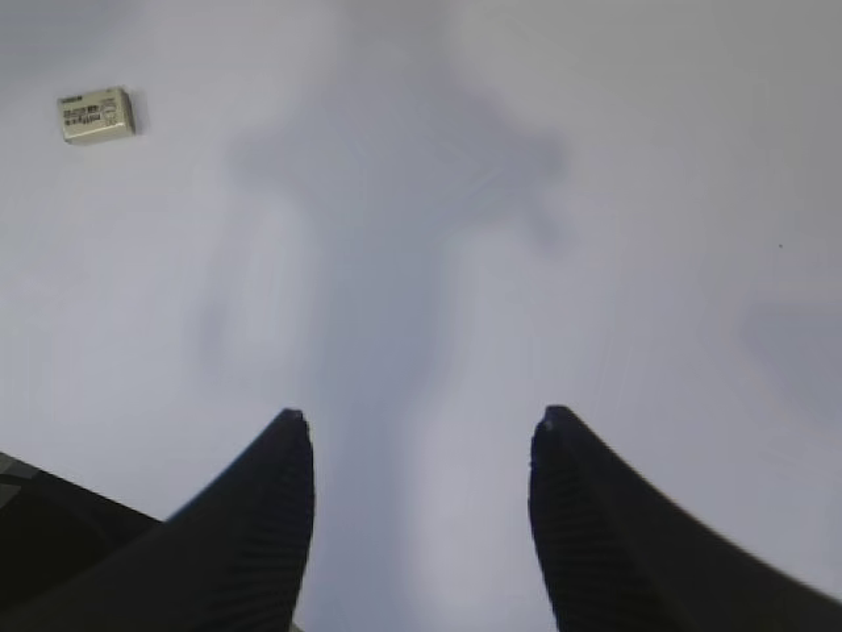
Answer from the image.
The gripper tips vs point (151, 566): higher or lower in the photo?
The gripper tips are higher in the photo.
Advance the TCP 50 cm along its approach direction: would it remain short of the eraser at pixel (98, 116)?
No
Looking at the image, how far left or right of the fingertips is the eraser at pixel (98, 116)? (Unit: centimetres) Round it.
Should be 16 cm to the left.
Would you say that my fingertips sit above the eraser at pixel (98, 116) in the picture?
No.
